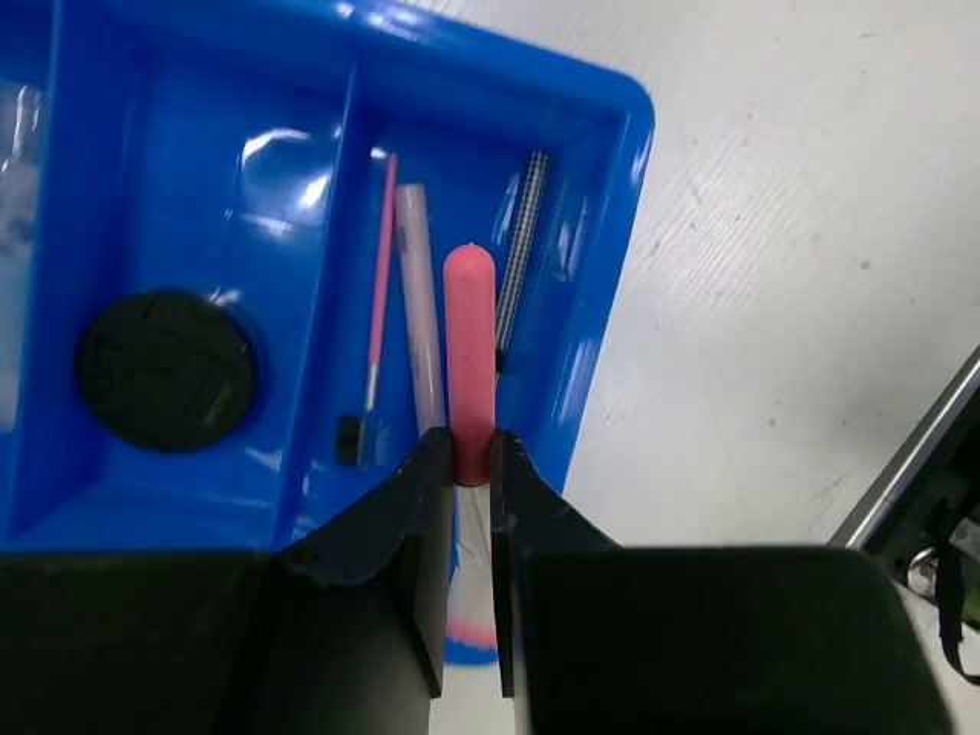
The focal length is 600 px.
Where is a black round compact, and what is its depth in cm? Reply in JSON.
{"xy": [164, 363], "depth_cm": 21.6}
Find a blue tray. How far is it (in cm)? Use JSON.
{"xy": [222, 130], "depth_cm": 22.5}
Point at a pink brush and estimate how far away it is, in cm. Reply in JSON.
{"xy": [470, 276], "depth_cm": 11.6}
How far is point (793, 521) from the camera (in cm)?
31.6
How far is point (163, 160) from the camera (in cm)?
22.4
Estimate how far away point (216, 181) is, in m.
0.23
